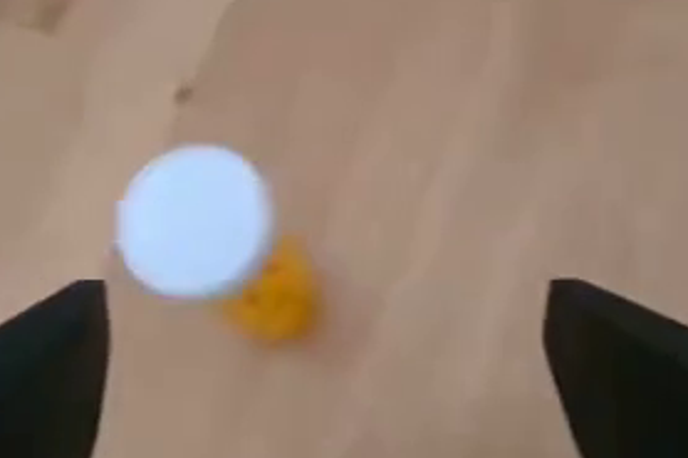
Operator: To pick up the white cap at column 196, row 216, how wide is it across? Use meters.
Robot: 0.026m or so.
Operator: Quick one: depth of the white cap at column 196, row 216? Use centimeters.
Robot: About 13.1cm.
